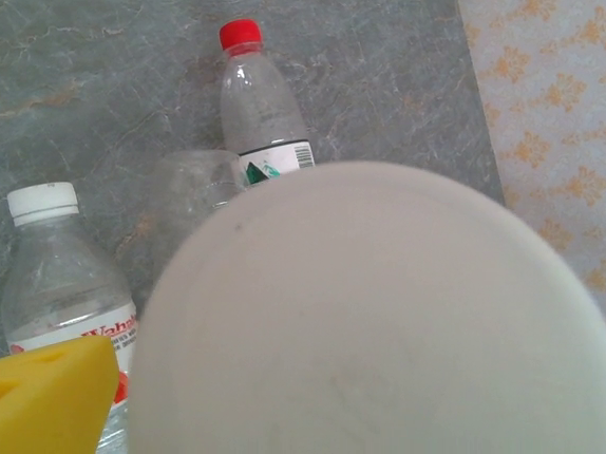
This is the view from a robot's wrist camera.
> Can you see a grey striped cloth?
No.
> Can the camera see the red-capped bottle right now?
Yes.
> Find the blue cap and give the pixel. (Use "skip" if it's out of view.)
skip
